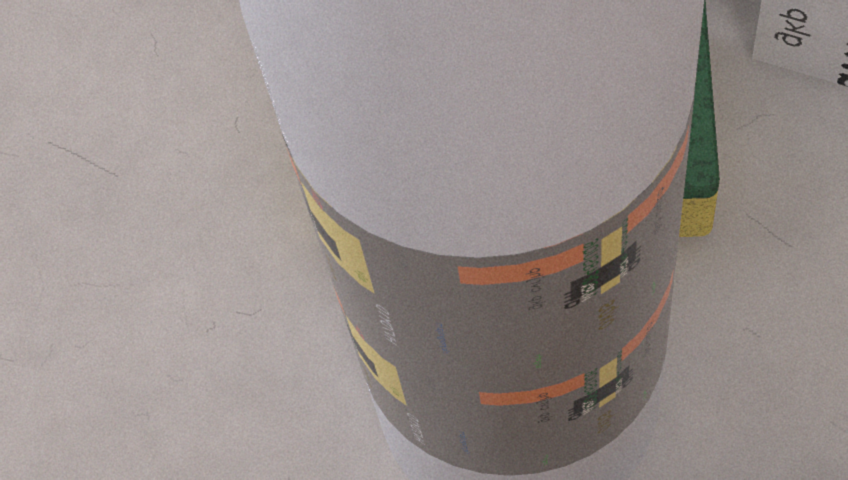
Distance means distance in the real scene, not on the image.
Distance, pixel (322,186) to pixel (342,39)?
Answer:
4.4 cm.
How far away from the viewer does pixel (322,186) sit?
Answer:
25.5 cm.
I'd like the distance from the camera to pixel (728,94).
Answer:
44.0 cm.
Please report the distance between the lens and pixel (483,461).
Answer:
34.2 cm.
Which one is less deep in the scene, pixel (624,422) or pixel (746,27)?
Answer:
Pixel (624,422).
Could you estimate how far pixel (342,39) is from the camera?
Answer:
21.6 cm.
